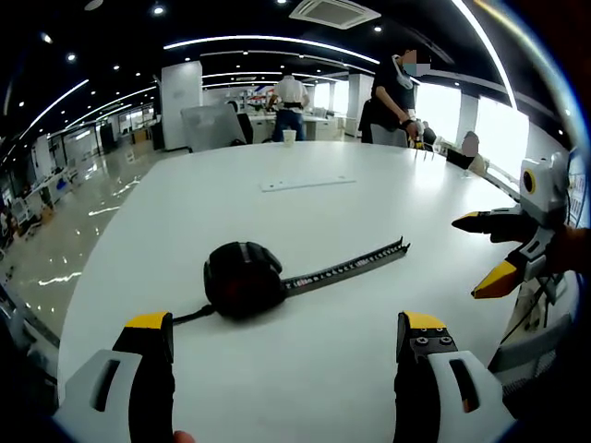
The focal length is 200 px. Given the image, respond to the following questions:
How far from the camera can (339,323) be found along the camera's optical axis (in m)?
0.210

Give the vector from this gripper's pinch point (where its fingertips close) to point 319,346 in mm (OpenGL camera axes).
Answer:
(28, -84, -69)

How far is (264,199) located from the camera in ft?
1.525

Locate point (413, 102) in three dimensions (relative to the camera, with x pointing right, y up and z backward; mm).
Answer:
(1036, 1002, -1171)

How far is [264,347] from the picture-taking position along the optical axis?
0.603 ft

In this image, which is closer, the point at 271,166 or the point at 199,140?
the point at 271,166

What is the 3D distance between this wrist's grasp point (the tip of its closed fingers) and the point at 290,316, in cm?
12.0

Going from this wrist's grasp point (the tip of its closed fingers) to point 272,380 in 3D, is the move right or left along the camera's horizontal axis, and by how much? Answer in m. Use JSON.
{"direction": "left", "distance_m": 0.022}

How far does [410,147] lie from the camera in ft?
4.445

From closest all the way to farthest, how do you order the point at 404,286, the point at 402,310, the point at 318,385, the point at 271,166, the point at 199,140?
the point at 318,385 < the point at 402,310 < the point at 404,286 < the point at 271,166 < the point at 199,140

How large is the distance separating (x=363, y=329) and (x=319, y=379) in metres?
0.084

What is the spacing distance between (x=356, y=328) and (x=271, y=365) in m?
0.112

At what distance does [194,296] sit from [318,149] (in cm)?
86.9

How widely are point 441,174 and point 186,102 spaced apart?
591.6 centimetres

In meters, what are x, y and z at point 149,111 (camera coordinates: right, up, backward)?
(-4.286, 3.319, -3.959)

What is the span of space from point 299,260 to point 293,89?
9.551 feet

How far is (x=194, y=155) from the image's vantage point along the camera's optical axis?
2.860ft

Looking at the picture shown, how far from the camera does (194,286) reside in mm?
247

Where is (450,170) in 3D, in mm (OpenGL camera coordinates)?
(1073, 342, -945)

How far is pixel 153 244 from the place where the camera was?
317 millimetres

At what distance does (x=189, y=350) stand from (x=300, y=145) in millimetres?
996

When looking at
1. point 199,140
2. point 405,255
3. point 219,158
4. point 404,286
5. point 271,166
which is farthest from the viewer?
point 199,140

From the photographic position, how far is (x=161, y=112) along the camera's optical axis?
3972mm

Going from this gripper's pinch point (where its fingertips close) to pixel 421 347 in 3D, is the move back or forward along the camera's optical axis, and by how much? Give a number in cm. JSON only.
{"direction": "back", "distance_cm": 5.7}

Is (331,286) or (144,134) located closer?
(331,286)

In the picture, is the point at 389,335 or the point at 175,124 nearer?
the point at 389,335

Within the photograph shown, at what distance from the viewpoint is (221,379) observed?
14.5cm
